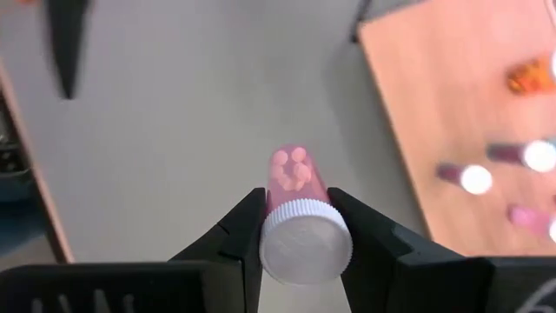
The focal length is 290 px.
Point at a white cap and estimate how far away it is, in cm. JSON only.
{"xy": [306, 249], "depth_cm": 7.7}
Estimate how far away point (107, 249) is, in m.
0.434
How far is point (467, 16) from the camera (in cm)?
31.7
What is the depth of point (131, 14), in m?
0.413
